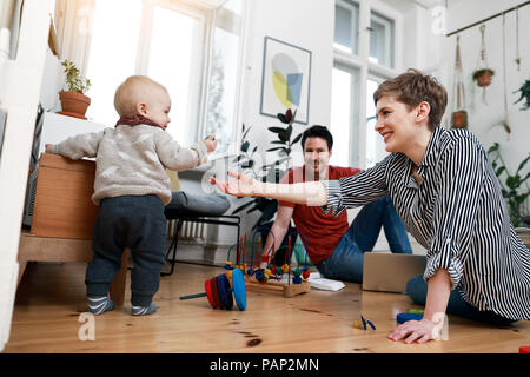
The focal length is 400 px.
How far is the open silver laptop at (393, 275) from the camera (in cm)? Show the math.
Edges: (363, 268), (423, 272)
Actual size ~ 27.3 cm
Size in pixels = sqrt((423 - 363)**2 + (272 - 268)**2) = 60 px
Depth = focal length * actual size / size in pixels = 400 * 27.3 / 60 = 182.0 cm
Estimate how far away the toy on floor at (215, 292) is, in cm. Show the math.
Edges: (179, 298), (246, 303)
Actual size ~ 20.2 cm
Size in pixels = sqrt((246 - 179)**2 + (303 - 298)**2) = 67 px
Depth = focal length * actual size / size in pixels = 400 * 20.2 / 67 = 120.6 cm
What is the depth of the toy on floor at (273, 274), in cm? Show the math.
Edges: (228, 253), (310, 276)
Actual size ~ 35.4 cm
Size in pixels = sqrt((310 - 228)**2 + (276 - 253)**2) = 85 px
Depth = focal length * actual size / size in pixels = 400 * 35.4 / 85 = 166.6 cm
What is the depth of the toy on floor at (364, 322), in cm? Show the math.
Edges: (354, 322), (376, 328)
Actual size ~ 5.9 cm
Size in pixels = sqrt((376 - 354)**2 + (328 - 322)**2) = 23 px
Depth = focal length * actual size / size in pixels = 400 * 5.9 / 23 = 102.6 cm
